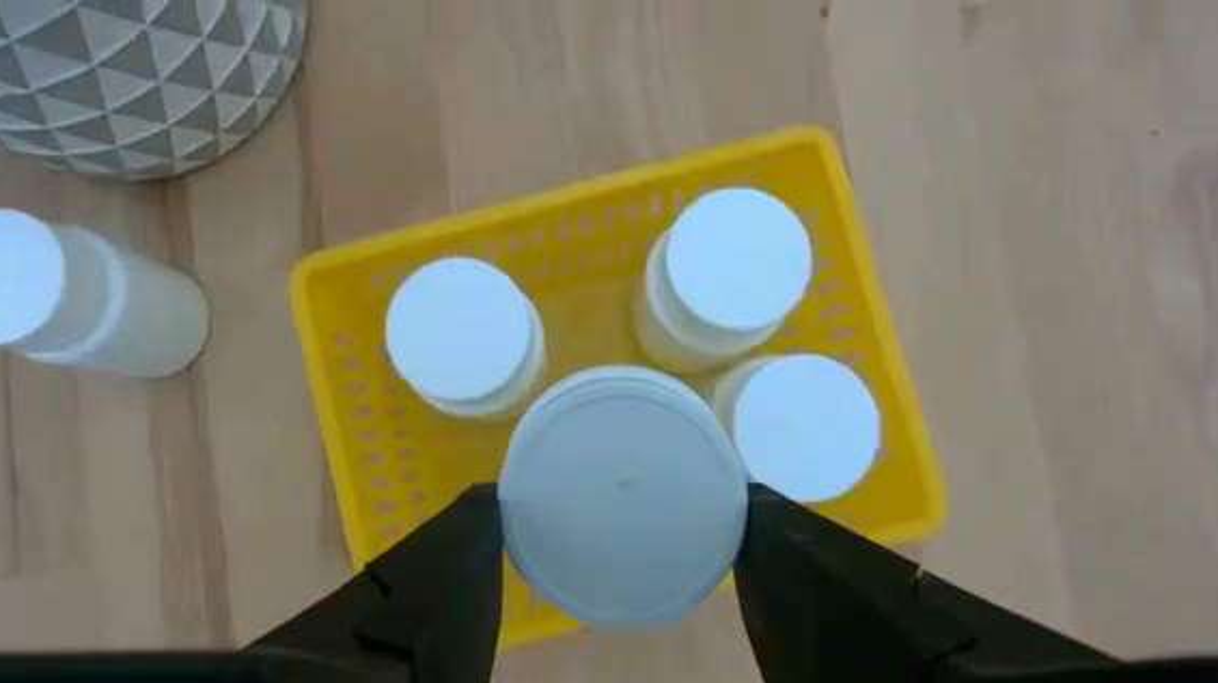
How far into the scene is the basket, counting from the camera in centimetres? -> 18.5 cm
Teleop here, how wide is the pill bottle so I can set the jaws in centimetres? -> 3.4 cm
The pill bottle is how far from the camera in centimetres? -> 9.7 cm
